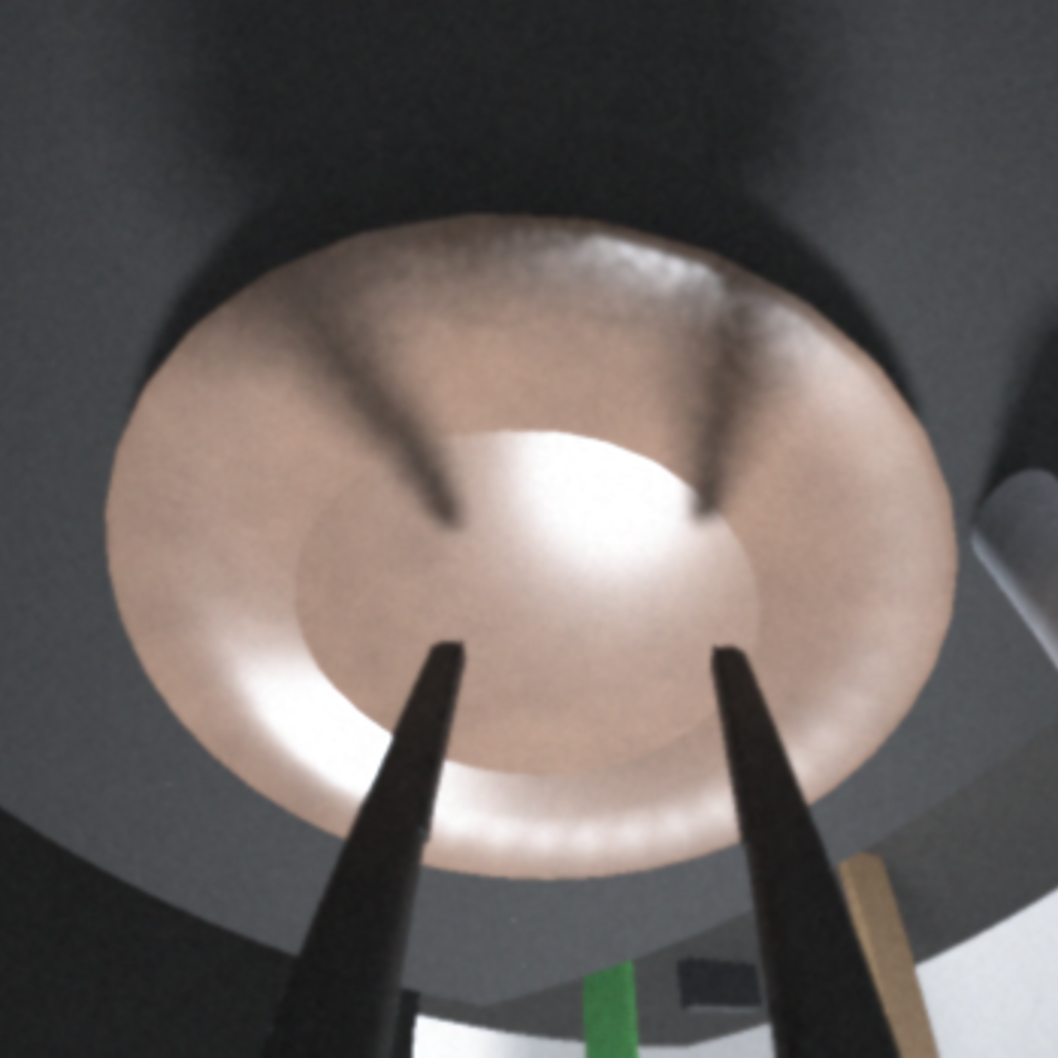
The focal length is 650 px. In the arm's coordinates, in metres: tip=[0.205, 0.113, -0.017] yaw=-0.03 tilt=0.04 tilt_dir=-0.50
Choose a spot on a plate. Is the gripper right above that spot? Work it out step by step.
Plate: pixel (533, 527)
Going straight down, the gripper lands at: (585, 570)
Offset right in the picture ≈ -0.011 m
Offset up in the picture ≈ 0.011 m
Picture right, in the arm's axes = (cos(yaw), sin(yaw)) = (cos(-0.03), sin(-0.03)) = (1.000, -0.030)
Picture up, in the arm's axes = (-sin(yaw), cos(yaw)) = (0.030, 1.000)
Move = offset right * picture right + offset up * picture up = -0.011 * (1.000, -0.030) + 0.011 * (0.030, 1.000) = (-0.011, 0.011) m
New position = tip + move = (0.205, 0.113) + (-0.011, 0.011) = (0.194, 0.124) m
Distance to move = sqrt((-0.011)^2 + 0.011^2) = 0.016 m
Lined up (within 0.02 m)? 0.016 < 0.02, so yes
